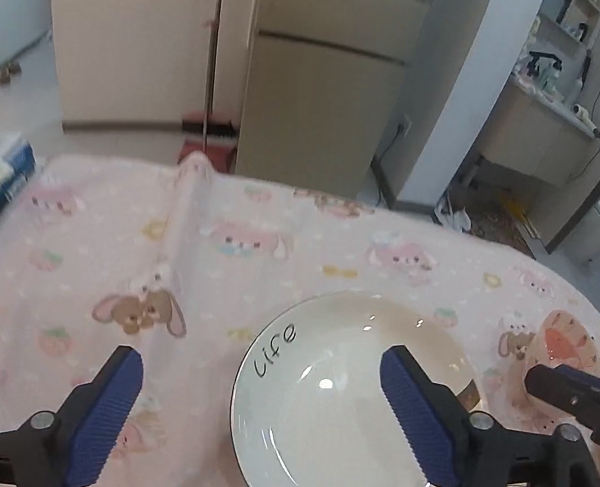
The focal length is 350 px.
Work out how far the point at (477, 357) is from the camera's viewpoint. 12.0 in
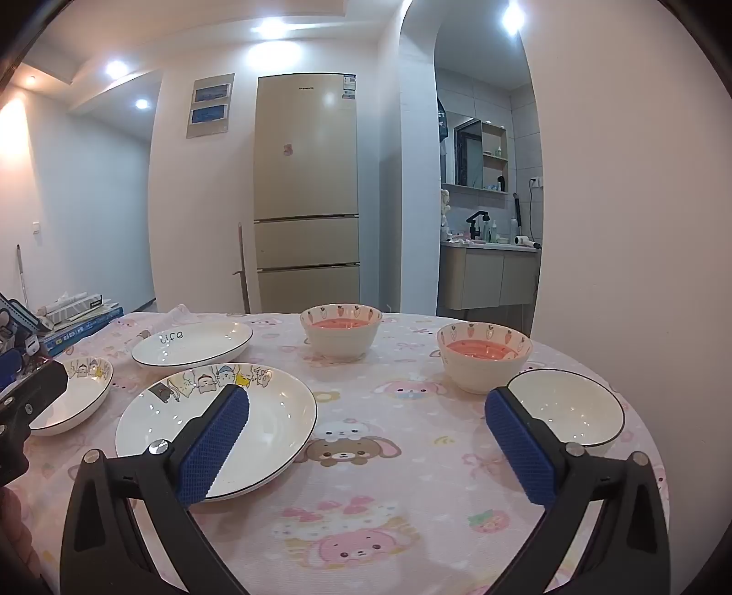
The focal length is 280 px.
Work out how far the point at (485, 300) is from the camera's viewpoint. 69.4 in
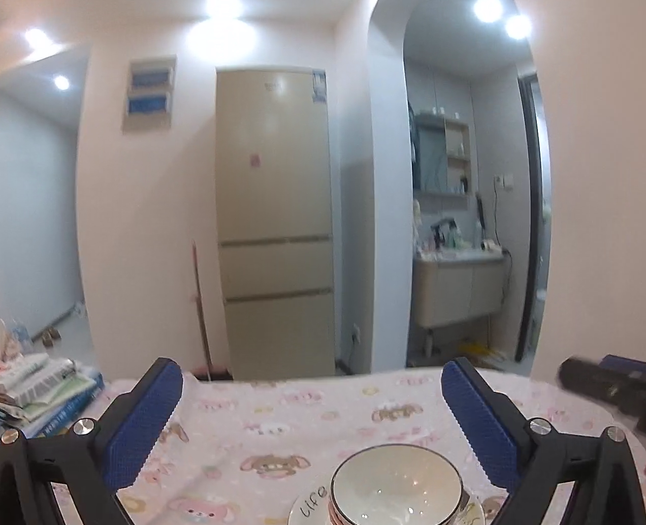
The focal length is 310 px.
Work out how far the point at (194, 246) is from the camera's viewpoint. 60.9 in
